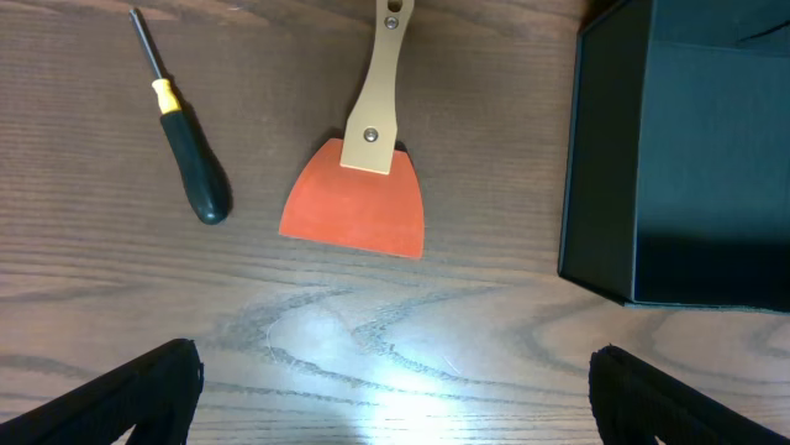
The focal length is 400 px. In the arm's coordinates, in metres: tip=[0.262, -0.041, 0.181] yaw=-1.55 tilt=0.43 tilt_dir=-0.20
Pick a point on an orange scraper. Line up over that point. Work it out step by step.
Orange scraper: pixel (354, 199)
Going straight down, the gripper lands at: (370, 260)
Gap right in the picture ≈ -0.011 m
Gap up in the picture ≈ 0.043 m
Picture right, in the arm's axes = (cos(yaw), sin(yaw)) = (cos(-1.55), sin(-1.55)) = (0.021, -1.000)
Picture up, in the arm's axes = (-sin(yaw), cos(yaw)) = (1.000, 0.021)
Move = gap right × picture right + gap up × picture up = -0.011 × (0.021, -1.000) + 0.043 × (1.000, 0.021) = (0.043, 0.012) m
Target = tip + move = (0.262, -0.041) + (0.043, 0.012) = (0.305, -0.029) m
Length of the move = √(0.043² + 0.012²) = 0.045 m
Lined up already (within 0.02 m)? 0.045 ≥ 0.02, so no
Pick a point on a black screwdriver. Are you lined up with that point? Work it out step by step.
Black screwdriver: pixel (206, 187)
Going straight down, the gripper lands at: (370, 260)
Gap right in the picture ≈ -0.106 m
Gap up in the picture ≈ 0.050 m
Picture right, in the arm's axes = (cos(yaw), sin(yaw)) = (cos(-1.55), sin(-1.55)) = (0.021, -1.000)
Picture up, in the arm's axes = (-sin(yaw), cos(yaw)) = (1.000, 0.021)
Move = gap right × picture right + gap up × picture up = -0.106 × (0.021, -1.000) + 0.050 × (1.000, 0.021) = (0.048, 0.107) m
Target = tip + move = (0.262, -0.041) + (0.048, 0.107) = (0.310, 0.066) m
Length of the move = √(0.048² + 0.107²) = 0.117 m
Lined up (within 0.02 m)? 0.117 ≥ 0.02, so no
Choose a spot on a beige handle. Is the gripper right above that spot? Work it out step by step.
Beige handle: pixel (372, 127)
Going straight down, the gripper lands at: (370, 260)
Gap right in the picture ≈ 0.000 m
Gap up in the picture ≈ 0.091 m
Picture right, in the arm's axes = (cos(yaw), sin(yaw)) = (cos(-1.55), sin(-1.55)) = (0.021, -1.000)
Picture up, in the arm's axes = (-sin(yaw), cos(yaw)) = (1.000, 0.021)
Move = gap right × picture right + gap up × picture up = 0.000 × (0.021, -1.000) + 0.091 × (1.000, 0.021) = (0.091, 0.002) m
Target = tip + move = (0.262, -0.041) + (0.091, 0.002) = (0.353, -0.039) m
Length of the move = √(0.091² + 0.002²) = 0.091 m
Lined up (within 0.02 m)? 0.091 ≥ 0.02, so no
